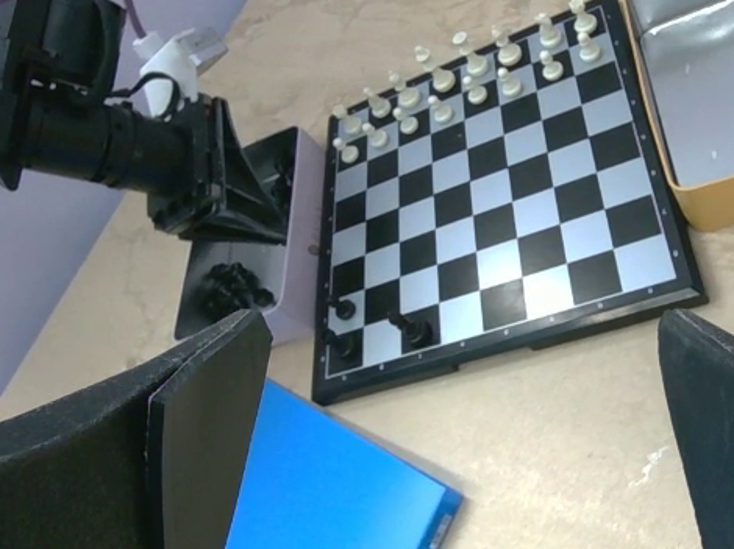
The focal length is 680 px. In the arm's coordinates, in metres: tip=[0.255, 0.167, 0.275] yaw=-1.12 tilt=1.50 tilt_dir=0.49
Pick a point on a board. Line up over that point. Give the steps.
Board: at (503, 226)
Where the gripper would land: (710, 540)
Gap right in the picture ≈ -0.097 m
Gap up in the picture ≈ 0.213 m
Picture right, in the arm's axes = (cos(yaw), sin(yaw)) = (cos(-1.12), sin(-1.12)) = (0.436, -0.900)
Picture up, in the arm's axes = (-sin(yaw), cos(yaw)) = (0.900, 0.436)
Move = gap right × picture right + gap up × picture up = -0.097 × (0.436, -0.900) + 0.213 × (0.900, 0.436) = (0.149, 0.180) m
Goal = tip + move = (0.255, 0.167) + (0.149, 0.180) = (0.404, 0.347) m
Length of the move = √(0.149² + 0.180²) = 0.234 m
Lined up already (within 0.02 m)? 0.234 ≥ 0.02, so no
